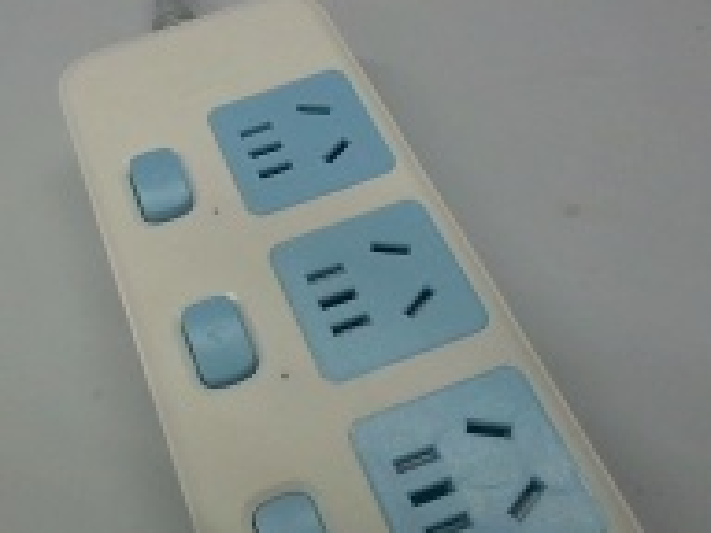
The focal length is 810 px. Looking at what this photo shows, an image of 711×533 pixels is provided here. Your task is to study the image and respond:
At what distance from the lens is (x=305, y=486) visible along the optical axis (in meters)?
0.14

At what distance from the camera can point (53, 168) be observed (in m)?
0.22

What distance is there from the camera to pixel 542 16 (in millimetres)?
250

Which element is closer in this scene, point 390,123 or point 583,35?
point 390,123

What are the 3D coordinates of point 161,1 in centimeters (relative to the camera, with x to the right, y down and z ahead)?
(-6.2, -8.4, 25.4)

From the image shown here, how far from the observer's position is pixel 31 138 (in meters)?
0.23

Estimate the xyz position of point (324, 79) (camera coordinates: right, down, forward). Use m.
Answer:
(-0.008, -0.044, 0.195)

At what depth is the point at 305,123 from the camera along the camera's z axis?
0.613 ft

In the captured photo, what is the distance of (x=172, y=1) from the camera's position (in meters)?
0.25

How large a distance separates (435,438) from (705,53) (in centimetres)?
15.5

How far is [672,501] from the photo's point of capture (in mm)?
169

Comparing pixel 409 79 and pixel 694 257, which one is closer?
pixel 694 257

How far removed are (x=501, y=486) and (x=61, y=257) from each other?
125 mm

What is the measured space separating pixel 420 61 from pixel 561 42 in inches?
1.59

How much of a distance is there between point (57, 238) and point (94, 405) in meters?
0.05

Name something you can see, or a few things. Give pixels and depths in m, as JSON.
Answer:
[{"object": "switches", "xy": [216, 338], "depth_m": 0.153}, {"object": "strip", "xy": [357, 379], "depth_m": 0.151}]

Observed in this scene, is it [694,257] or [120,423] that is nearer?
[120,423]

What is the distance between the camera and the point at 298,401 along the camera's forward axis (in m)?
0.15
